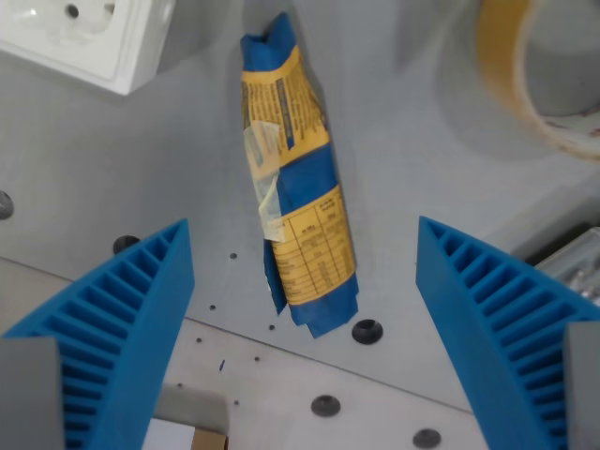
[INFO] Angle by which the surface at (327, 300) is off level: 22°
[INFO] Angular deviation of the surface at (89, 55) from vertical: 76°
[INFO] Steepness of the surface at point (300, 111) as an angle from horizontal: 38°
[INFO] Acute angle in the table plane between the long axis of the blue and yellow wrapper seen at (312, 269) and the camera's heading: 12°
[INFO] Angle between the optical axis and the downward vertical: 25°
